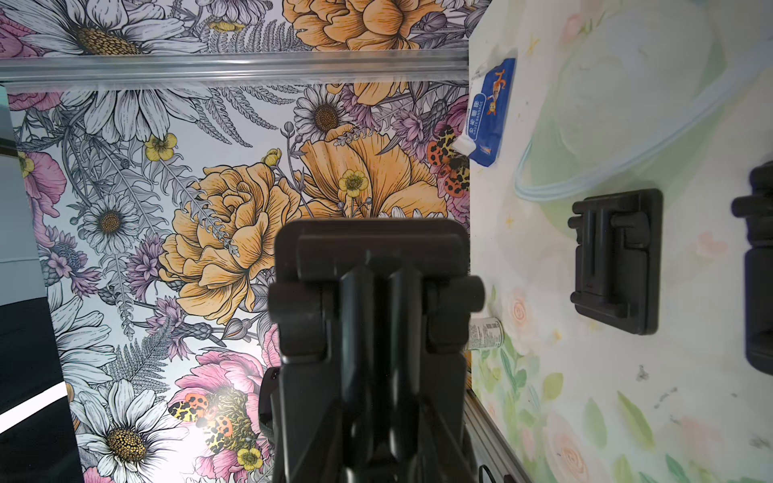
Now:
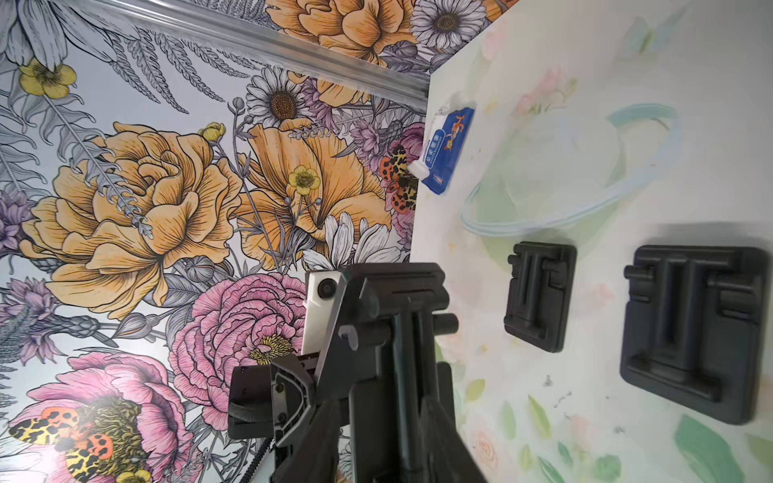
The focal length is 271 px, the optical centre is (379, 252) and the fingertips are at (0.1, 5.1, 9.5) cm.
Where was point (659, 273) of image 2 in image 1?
out of view
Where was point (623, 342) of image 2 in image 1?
[746, 311]
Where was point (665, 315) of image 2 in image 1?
out of view
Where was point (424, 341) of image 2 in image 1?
[399, 311]
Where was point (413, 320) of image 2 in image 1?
[377, 282]
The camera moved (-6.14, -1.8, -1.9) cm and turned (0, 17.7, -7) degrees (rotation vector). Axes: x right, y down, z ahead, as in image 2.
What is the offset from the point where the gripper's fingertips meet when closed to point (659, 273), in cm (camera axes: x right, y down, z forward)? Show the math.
Match in image 1: out of view, so can't triangulate
Depth ≈ 21.6 cm
Right of the camera ≈ 22.4 cm
Down from the camera ≈ 1.5 cm
Offset = (right, down, depth) − fingertips = (22.4, 1.5, 21.6) − (0.1, 5.1, 9.5) = (22.3, -3.6, 12.1) cm
Between the fingers? no
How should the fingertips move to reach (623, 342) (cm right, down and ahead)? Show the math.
Match in image 1: (746, 311)
Lens distortion: small
Without the rotation = (746, 311) rotated by (0, -17.7, 7) degrees = (569, 324)
Shift in x = 569 − 623 = -54 px
Pixels from centre = 569 − 379 = 190 px
Depth = (focal length × move right − pixels from centre × move ahead) ÷ shift = (271 × (-6.14) − 190 × (-1.9)) ÷ (-54) = (-1663.94 − (-361)) ÷ (-54) = -1302.94 ÷ (-54) = 24.1 cm
Right of the camera ≈ 21.8 cm
Down from the camera ≈ 7.5 cm
Offset = (right, down, depth) − fingertips = (21.8, 7.5, 24.1) − (0.1, 5.1, 9.5) = (21.7, 2.4, 14.6) cm
Between the fingers? no
